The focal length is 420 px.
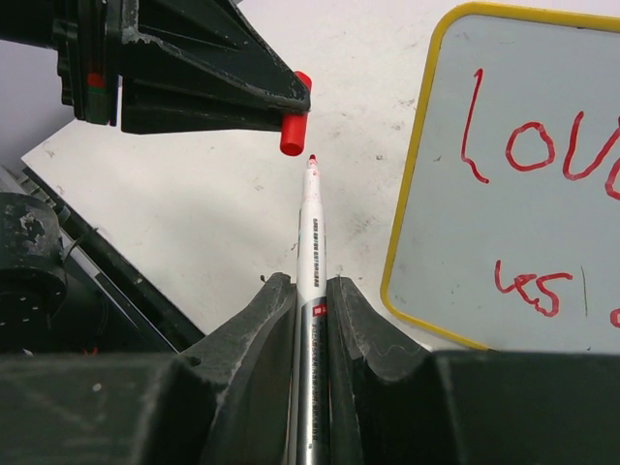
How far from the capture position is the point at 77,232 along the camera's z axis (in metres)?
0.44

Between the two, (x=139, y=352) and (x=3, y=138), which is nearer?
(x=139, y=352)

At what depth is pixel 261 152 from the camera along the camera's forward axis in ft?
1.51

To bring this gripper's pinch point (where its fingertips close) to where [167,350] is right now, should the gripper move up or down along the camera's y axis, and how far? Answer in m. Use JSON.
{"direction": "down", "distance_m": 0.079}

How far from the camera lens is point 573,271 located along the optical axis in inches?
9.34

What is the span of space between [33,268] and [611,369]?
29.6 cm

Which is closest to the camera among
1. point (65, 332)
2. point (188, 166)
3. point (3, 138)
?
point (65, 332)

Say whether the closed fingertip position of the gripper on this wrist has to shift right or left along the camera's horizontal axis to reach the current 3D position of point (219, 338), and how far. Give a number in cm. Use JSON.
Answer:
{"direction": "left", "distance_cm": 1.9}

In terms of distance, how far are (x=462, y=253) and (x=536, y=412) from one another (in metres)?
0.25

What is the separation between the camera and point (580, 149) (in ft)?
0.69

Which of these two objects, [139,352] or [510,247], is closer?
[510,247]

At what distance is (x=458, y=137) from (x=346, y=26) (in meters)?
0.40

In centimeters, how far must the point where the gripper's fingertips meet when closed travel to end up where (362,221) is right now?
24.7

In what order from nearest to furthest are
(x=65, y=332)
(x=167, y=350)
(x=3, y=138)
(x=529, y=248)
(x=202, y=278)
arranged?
(x=529, y=248)
(x=65, y=332)
(x=167, y=350)
(x=202, y=278)
(x=3, y=138)

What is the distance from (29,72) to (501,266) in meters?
0.56

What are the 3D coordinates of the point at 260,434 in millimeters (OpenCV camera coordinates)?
(-7, 29, 60)

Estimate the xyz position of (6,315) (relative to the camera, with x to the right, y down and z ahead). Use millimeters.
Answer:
(-189, 51, 263)

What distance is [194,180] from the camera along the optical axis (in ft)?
1.48

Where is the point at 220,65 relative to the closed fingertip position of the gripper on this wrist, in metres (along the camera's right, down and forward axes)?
(-0.037, -0.086, 0.021)

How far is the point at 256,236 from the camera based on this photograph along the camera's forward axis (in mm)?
399

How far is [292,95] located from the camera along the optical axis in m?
0.19

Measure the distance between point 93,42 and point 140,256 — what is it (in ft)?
0.94

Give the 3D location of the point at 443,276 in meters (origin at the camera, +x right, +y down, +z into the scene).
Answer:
(0.090, 0.030, 0.281)

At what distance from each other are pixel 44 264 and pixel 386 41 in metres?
0.46

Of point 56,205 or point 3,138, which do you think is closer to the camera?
point 56,205

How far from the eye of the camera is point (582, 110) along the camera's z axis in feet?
0.66

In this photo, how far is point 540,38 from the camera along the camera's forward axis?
0.20m
